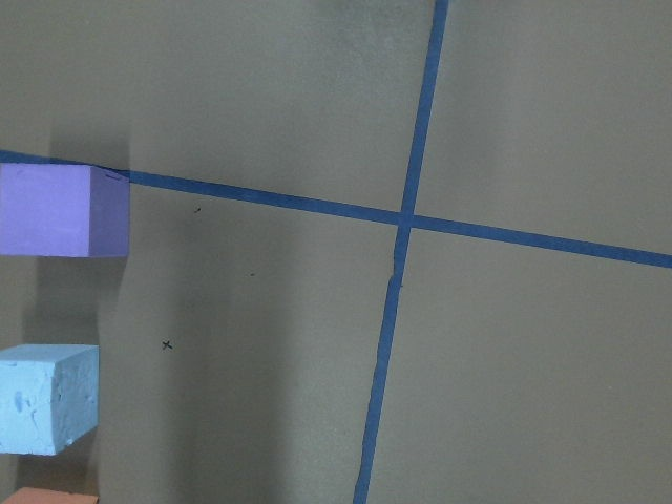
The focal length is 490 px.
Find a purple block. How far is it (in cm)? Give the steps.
Position in the image: (66, 210)
Edges: (64, 165), (64, 255)
Span in the image = 255 - 165 = 90 px
Actual span ~ 5.8 cm
Depth = focal length * actual span / span in the image = 490 * 5.8 / 90 = 31.6 cm
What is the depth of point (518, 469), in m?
0.374
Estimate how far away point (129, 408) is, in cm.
37.4
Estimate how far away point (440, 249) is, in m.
0.372
